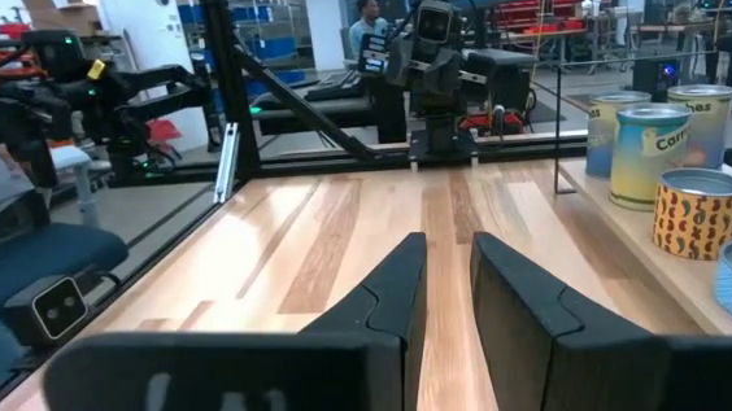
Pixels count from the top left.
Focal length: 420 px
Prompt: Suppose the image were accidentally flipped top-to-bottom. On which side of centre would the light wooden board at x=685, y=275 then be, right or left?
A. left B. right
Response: B

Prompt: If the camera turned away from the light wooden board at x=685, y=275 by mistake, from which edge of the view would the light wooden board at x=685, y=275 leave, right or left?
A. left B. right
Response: B

